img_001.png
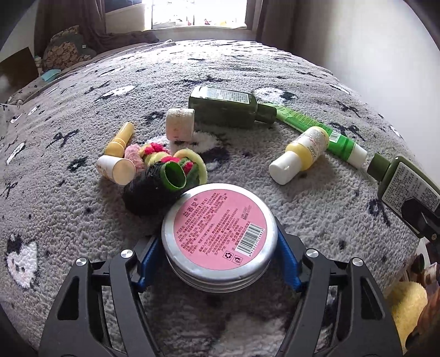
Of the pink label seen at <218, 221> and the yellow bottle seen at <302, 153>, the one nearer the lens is the pink label.
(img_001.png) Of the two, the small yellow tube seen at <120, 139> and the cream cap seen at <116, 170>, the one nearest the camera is the cream cap.
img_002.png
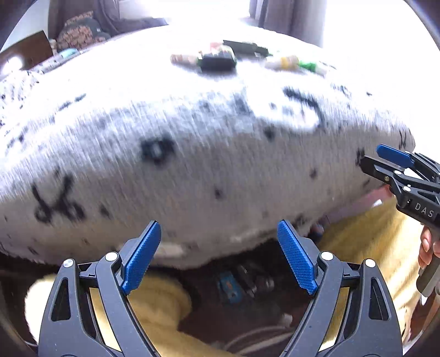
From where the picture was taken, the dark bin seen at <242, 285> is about 16.6 inches away.
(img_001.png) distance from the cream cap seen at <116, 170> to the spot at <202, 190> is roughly 2.6 inches
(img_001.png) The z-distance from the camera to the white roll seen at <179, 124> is 5.9 inches.
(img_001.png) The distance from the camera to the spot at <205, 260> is 2.9 inches.
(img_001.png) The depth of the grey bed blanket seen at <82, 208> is 4.3 inches.
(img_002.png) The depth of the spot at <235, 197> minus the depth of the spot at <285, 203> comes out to -1.1 inches.
